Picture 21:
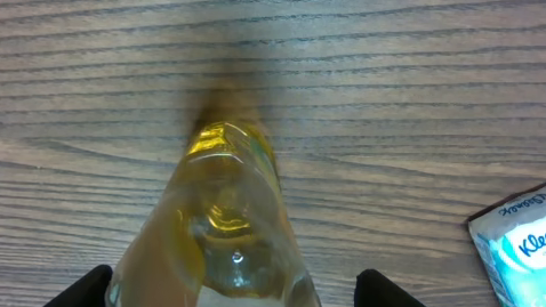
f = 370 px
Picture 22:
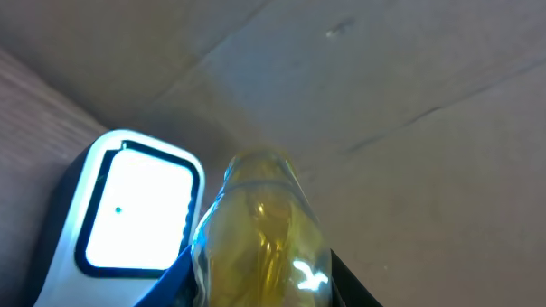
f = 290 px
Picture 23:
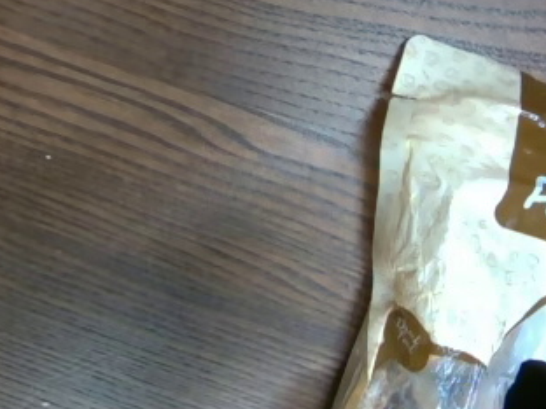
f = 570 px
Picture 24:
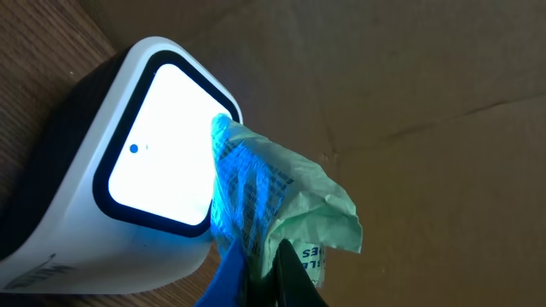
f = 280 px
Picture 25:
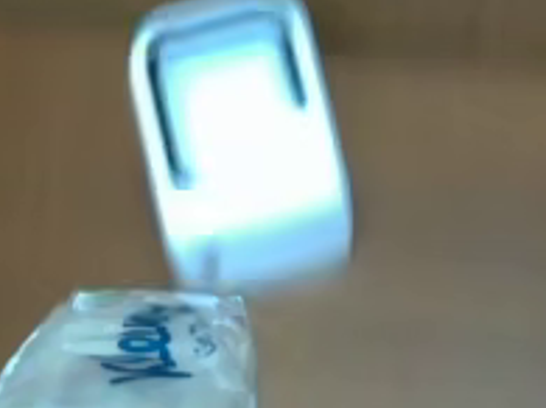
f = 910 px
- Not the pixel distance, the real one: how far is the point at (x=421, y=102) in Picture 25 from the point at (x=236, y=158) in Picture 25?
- 13.6 centimetres
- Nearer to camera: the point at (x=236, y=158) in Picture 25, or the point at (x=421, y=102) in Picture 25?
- The point at (x=236, y=158) in Picture 25
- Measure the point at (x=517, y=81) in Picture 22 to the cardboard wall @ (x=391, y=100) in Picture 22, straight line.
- 8.6 centimetres
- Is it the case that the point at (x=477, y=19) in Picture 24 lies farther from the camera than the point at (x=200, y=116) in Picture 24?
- Yes
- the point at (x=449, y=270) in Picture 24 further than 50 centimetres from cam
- No
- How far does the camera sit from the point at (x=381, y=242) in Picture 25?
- 48.5 centimetres
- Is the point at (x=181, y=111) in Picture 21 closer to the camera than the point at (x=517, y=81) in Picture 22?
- Yes
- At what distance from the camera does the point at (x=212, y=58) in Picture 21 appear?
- 17.6 centimetres
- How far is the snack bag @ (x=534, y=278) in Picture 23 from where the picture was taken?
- 21.2 centimetres
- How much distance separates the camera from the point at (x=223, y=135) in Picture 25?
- 44.0 centimetres
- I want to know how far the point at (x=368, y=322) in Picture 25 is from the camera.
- 46.4 centimetres
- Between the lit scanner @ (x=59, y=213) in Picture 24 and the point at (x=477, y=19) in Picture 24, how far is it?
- 24.3 centimetres
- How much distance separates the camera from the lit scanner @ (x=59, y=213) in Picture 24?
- 9.3 centimetres
